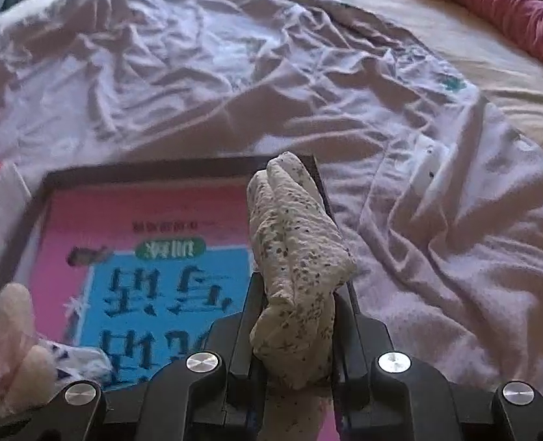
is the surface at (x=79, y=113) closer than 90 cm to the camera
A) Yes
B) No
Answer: A) Yes
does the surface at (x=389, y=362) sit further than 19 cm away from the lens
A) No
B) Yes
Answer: A) No
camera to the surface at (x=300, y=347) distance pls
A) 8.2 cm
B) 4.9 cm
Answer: A) 8.2 cm
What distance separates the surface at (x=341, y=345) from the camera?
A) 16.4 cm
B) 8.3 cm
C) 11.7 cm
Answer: B) 8.3 cm
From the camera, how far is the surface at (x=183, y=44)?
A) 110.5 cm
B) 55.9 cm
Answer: B) 55.9 cm
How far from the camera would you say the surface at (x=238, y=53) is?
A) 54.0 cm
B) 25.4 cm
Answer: A) 54.0 cm
